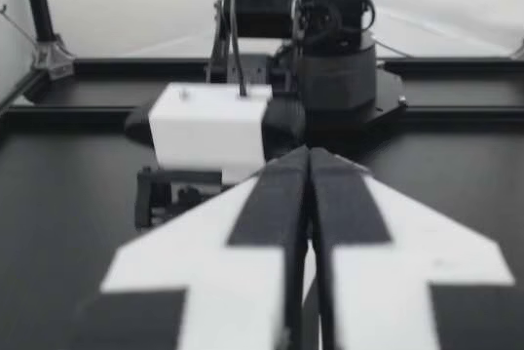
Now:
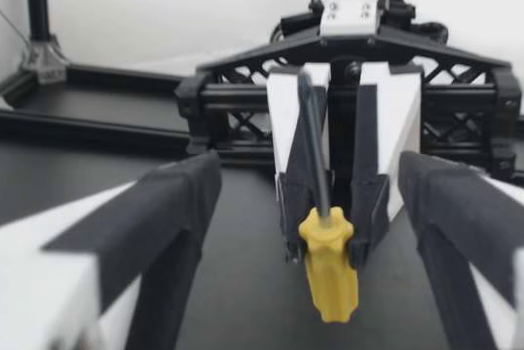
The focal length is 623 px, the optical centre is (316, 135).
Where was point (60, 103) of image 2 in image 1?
[73, 94]
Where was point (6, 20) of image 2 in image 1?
[15, 27]
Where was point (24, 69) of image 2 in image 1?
[36, 68]
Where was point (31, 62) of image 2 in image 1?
[41, 62]
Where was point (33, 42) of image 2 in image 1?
[40, 43]
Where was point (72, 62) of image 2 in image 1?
[77, 57]
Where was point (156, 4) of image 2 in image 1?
out of view
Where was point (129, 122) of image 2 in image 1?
[136, 104]
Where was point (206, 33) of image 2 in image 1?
[194, 16]
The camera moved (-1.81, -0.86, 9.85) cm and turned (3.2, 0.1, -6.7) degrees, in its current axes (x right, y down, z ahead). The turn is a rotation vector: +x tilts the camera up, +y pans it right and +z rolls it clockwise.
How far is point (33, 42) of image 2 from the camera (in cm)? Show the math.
Match in image 1: (40, 43)
Lens distortion: small
Corrected for the turn = (40, 43) rotated by (-3.2, -0.1, 6.7) degrees = (51, 47)
Parallax in x = 51 - 33 = 18 px
Pixels from centre = 51 - 316 = -265 px
Depth = (focal length * move right - pixels from centre * move ahead) / parallax = (623 * (-1.81) - (-265) * 9.85) / 18 = (-1127.63 - (-2610.25)) / 18 = 1482.62 / 18 = 82.4 cm
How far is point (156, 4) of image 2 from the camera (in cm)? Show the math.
Match in image 1: out of view, so can't triangulate
Depth by eye ≈ 88.5 cm
